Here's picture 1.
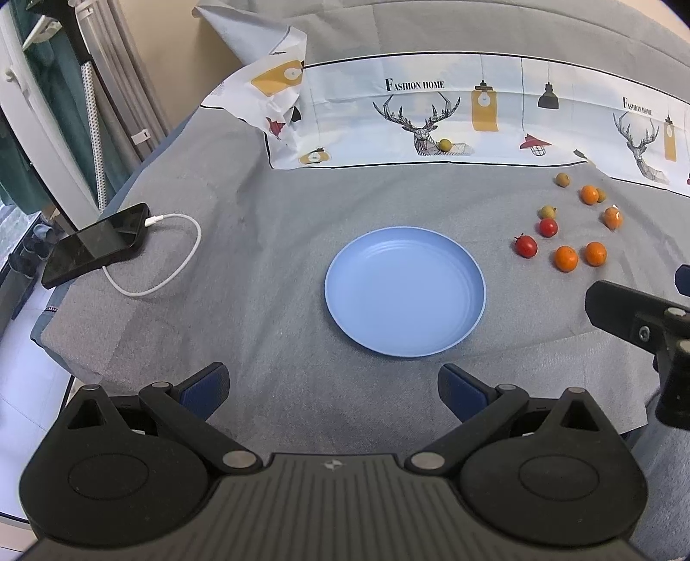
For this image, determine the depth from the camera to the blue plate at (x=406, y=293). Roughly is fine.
About 392 mm
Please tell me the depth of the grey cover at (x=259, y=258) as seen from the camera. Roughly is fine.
About 458 mm
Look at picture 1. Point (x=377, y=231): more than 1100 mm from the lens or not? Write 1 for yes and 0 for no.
0
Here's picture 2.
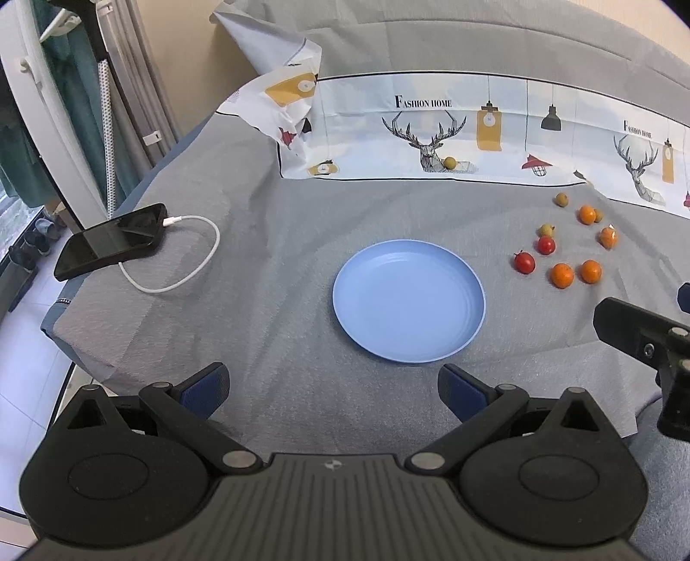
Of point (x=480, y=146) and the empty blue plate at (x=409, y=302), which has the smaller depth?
The empty blue plate at (x=409, y=302)
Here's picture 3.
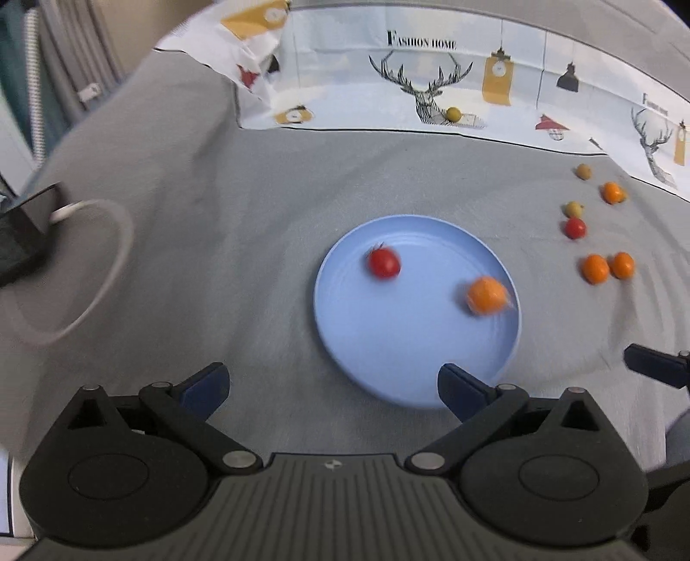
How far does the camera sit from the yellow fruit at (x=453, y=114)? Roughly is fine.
About 455 mm
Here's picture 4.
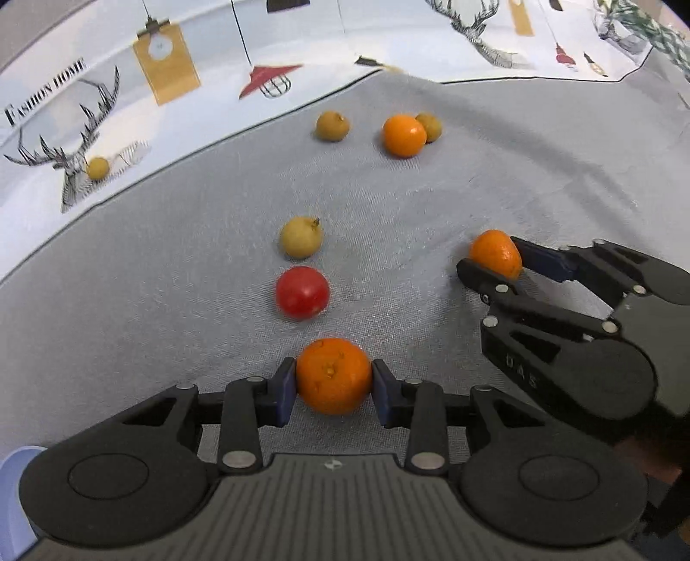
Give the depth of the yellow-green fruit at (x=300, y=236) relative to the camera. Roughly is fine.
About 191 mm
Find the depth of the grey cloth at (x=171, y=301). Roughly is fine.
About 191 mm
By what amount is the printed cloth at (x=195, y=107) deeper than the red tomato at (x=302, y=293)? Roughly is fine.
About 119 mm
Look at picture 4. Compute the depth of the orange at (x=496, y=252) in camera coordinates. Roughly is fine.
About 173 mm
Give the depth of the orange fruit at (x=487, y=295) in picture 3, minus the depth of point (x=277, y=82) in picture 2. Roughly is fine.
-272 mm
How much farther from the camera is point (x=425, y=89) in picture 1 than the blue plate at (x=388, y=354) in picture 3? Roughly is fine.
294 mm
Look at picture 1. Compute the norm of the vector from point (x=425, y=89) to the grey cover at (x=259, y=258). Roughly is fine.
About 496 mm
